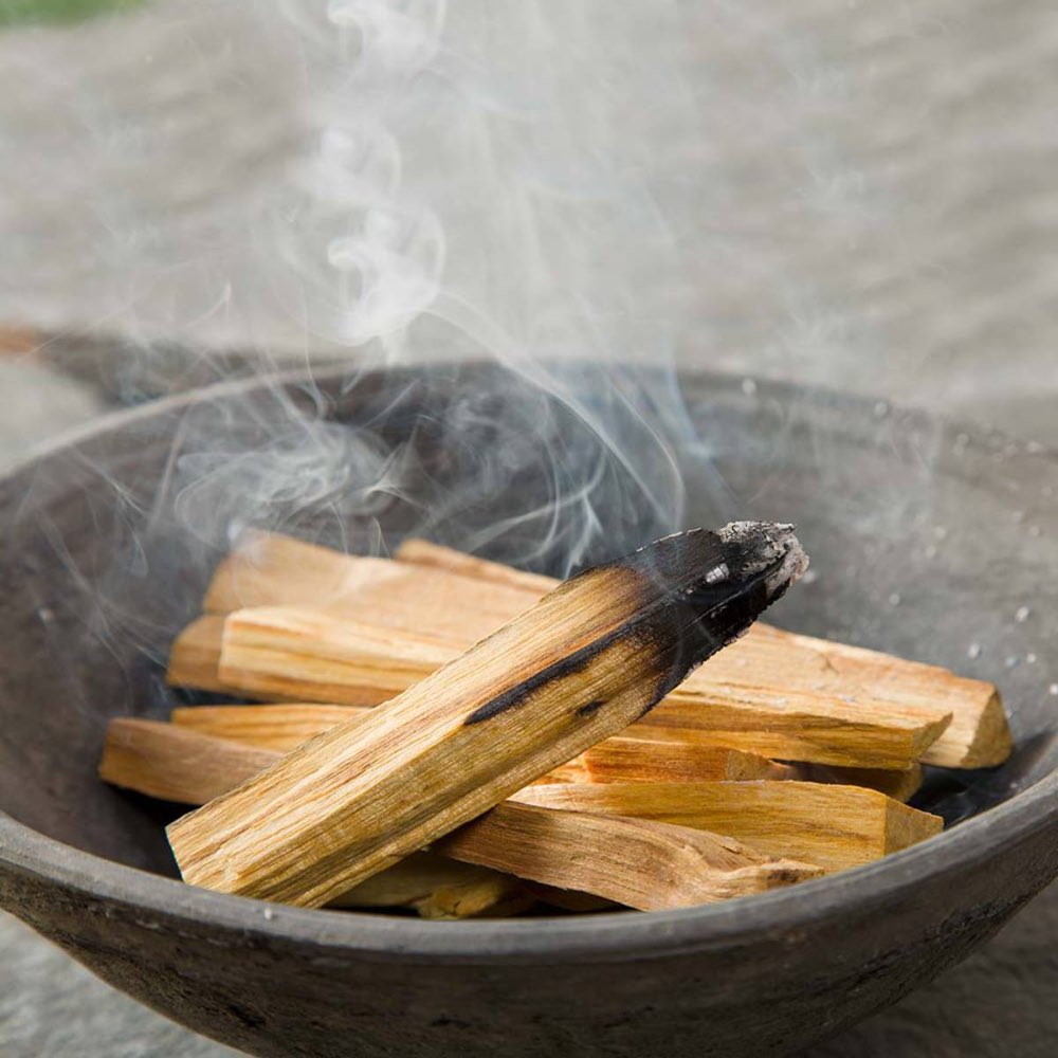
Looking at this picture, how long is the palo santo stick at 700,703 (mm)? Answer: Roughly 93 mm at its longest.
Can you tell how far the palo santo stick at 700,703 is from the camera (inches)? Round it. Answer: About 11 in.
